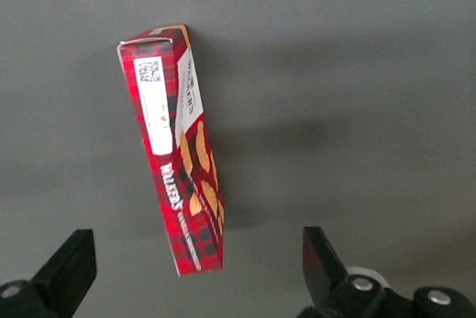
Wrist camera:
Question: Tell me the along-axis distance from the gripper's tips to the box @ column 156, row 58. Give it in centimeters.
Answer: Counting only the direction the gripper points, the box @ column 156, row 58 is ahead of the jaw tips by 10.2 centimeters.

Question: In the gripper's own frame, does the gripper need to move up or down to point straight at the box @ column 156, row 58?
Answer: For pointing at the box @ column 156, row 58, the required vertical shift in gripper coordinates is up.

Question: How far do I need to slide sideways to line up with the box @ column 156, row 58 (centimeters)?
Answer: The left/right displacement of the box @ column 156, row 58 relative to the tool tip is 3.4 centimeters to the left.

